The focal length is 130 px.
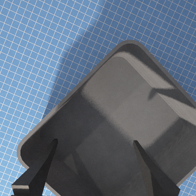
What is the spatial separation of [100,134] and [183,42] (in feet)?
0.52

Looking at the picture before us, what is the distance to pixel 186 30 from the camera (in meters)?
0.17

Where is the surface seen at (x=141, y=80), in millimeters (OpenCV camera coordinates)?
(56, -23, 169)

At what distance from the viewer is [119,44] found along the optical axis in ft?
0.38

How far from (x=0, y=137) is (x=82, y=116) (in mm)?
109

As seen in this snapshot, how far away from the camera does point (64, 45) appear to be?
0.531 feet

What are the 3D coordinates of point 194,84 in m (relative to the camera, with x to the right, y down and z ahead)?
(0.127, -0.018, 0.178)

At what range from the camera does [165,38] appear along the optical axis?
17.0 centimetres

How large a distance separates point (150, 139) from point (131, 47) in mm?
119

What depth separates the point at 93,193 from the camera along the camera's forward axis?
0.550 ft

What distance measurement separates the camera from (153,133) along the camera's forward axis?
0.17m

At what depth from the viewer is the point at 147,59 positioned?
12.5 centimetres

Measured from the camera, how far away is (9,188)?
0.17 meters

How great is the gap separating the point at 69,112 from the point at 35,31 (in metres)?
0.11
